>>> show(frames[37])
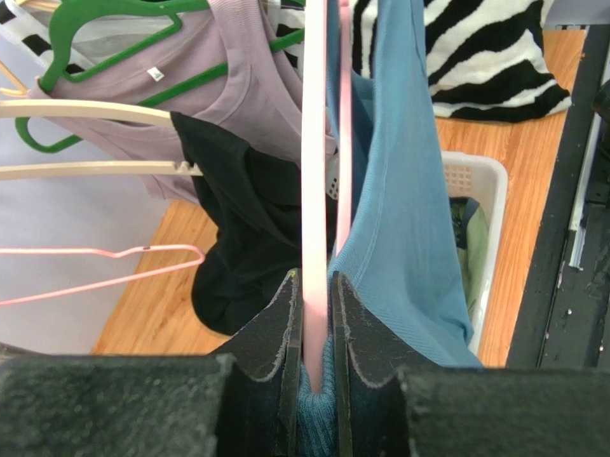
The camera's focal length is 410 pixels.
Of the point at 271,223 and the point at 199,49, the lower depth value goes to the point at 199,49.
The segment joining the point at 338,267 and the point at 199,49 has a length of 381 mm.
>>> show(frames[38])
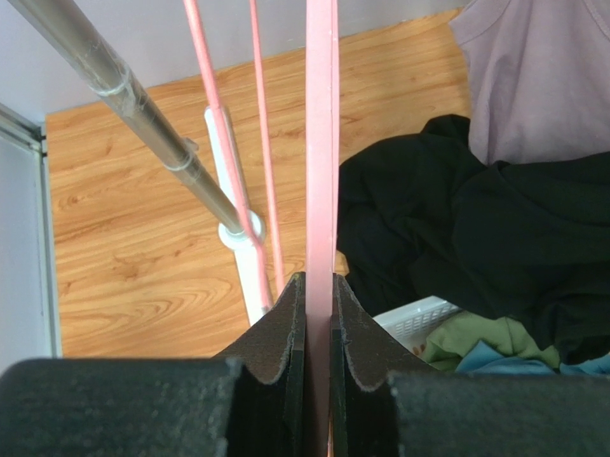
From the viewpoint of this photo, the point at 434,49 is 596 mm away.
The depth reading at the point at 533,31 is 285 mm.
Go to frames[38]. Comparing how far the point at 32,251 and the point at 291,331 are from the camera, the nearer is the point at 291,331.
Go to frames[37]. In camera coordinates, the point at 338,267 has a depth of 142 mm.
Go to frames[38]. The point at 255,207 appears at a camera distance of 573 mm.
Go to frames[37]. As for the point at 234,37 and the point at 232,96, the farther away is the point at 232,96.
